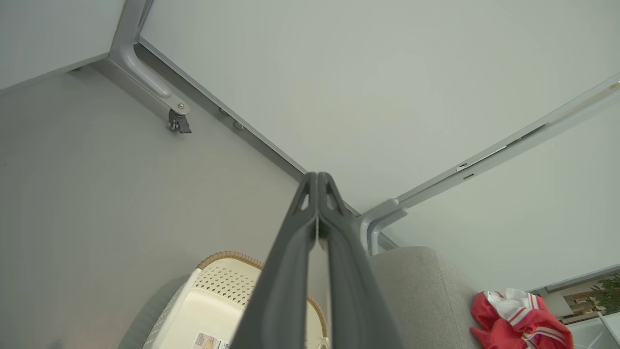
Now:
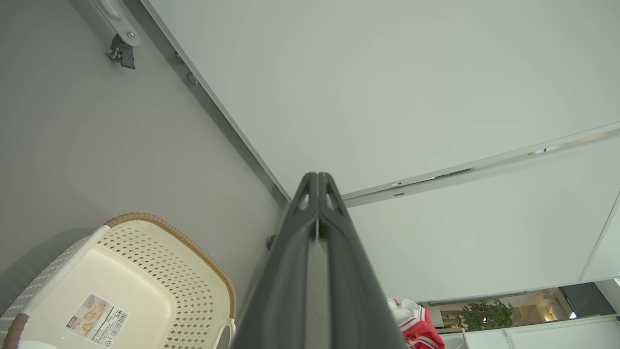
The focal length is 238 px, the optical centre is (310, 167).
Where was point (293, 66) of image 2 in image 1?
[320, 84]
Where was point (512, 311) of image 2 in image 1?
out of view
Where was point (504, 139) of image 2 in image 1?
[574, 81]
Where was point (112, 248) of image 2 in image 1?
[208, 288]
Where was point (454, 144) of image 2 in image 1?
[515, 104]
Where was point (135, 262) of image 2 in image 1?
[230, 298]
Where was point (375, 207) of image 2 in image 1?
[445, 196]
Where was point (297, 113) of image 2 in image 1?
[336, 126]
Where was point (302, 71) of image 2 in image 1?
[329, 86]
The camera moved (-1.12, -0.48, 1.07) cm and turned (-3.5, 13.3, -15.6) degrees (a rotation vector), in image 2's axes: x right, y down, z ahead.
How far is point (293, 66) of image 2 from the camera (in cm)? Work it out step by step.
Match in image 1: (320, 84)
Lens distortion: small
Without the rotation = (320, 84) rotated by (3.5, -13.3, 15.6) degrees = (289, 65)
Parallax in x = 289 - 293 = -4 px, too small to triangulate
Depth by eye ~ 61.9 cm
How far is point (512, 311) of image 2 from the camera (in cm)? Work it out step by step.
Match in image 1: out of view, so can't triangulate
Depth by eye ~ 393.7 cm
